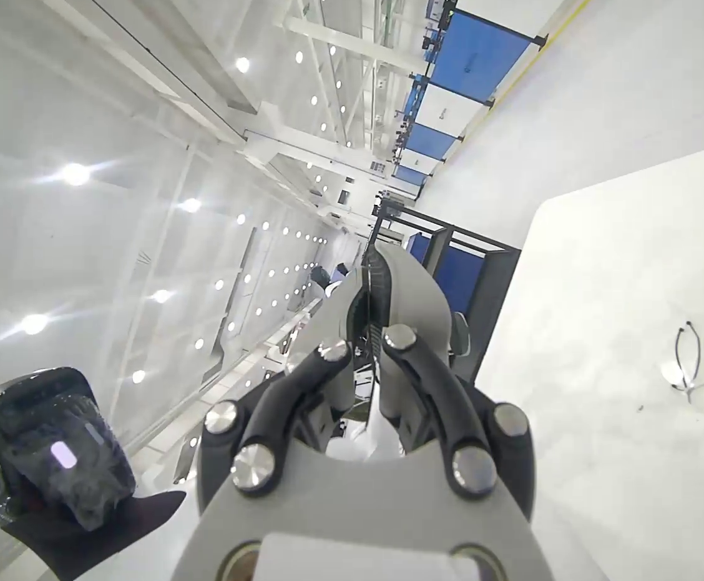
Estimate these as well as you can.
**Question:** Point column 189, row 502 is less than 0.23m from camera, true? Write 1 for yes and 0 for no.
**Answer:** 0

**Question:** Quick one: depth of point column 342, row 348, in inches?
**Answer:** approx. 3.4in

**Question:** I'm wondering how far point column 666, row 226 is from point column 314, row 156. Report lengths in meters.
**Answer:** approx. 5.191m

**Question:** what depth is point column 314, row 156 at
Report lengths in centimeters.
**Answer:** approx. 499.1cm

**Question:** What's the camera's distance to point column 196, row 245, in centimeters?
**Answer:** approx. 468.1cm

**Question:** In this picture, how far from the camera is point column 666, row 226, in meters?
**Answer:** approx. 0.416m

